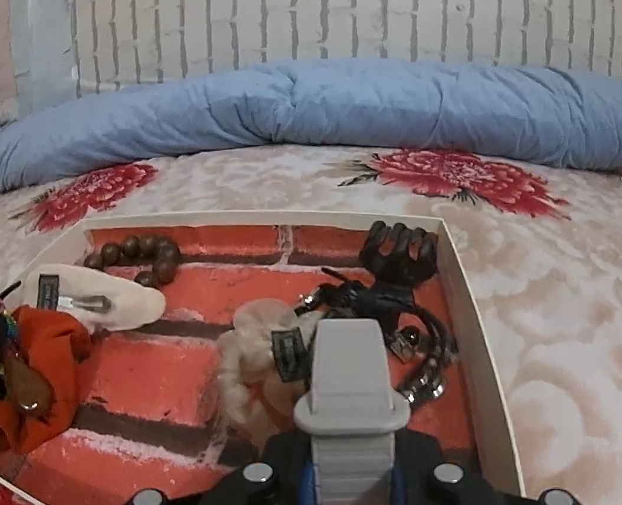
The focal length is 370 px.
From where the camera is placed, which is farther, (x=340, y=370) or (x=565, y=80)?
(x=565, y=80)

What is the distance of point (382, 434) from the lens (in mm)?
81

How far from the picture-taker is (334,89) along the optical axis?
0.58 meters

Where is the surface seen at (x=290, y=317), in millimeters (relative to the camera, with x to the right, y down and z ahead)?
(-10, 33, 182)

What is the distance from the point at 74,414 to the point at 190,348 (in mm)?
81

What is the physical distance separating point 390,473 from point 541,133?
628 mm

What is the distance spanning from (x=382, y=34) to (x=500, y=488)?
3.410ft

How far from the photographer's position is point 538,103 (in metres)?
0.52

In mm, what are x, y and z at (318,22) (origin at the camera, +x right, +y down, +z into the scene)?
(2, -639, 867)

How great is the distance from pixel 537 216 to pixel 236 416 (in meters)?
0.36

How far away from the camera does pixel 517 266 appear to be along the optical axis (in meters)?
0.25

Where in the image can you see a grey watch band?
(350, 394)

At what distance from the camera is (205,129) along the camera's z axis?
23.84 inches

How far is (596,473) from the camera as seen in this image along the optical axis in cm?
10.4

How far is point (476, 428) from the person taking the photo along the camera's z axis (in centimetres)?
13.9

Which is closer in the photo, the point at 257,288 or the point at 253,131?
the point at 257,288

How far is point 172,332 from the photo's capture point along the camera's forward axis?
0.21 metres

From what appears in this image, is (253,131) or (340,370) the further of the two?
(253,131)
